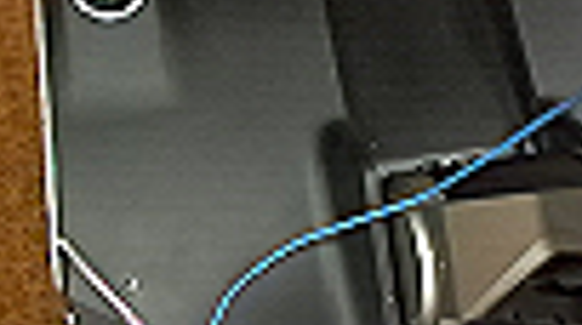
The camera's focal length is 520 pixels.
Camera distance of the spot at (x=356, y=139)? ~0.427 m
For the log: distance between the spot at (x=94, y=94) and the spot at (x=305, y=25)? ~0.176 m
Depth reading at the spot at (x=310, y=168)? ~0.417 m
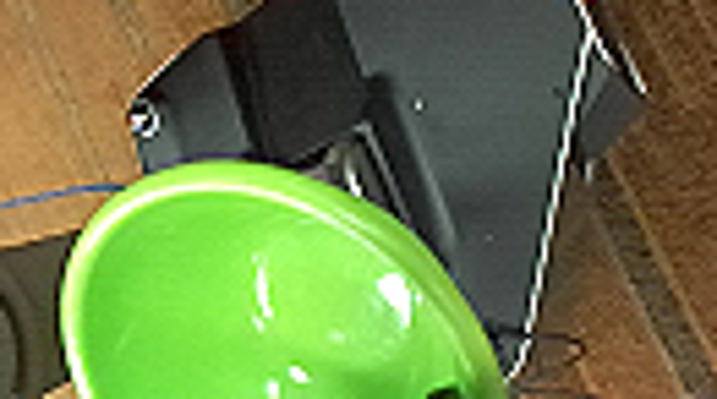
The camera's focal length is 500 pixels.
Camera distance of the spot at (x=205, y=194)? ~0.146 m
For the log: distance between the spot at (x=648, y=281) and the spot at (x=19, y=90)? ~1.675 m
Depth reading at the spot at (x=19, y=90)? ~1.497 m
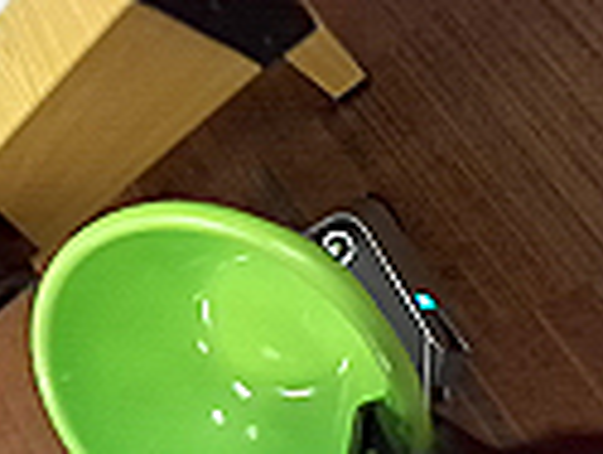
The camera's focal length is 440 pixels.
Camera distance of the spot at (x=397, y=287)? ~0.676 m
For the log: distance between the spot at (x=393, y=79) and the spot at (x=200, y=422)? ~0.894 m
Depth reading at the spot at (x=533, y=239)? ~0.843 m
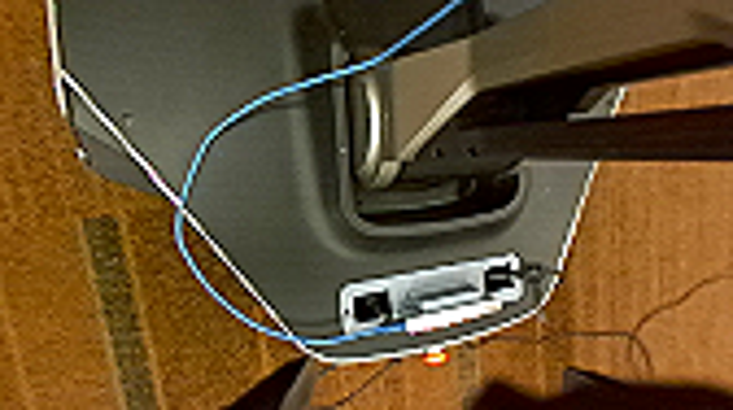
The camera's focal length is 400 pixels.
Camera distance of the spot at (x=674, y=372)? ~1.113 m
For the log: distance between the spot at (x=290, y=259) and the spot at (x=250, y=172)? ~0.091 m
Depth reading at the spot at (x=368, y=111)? ~0.333 m
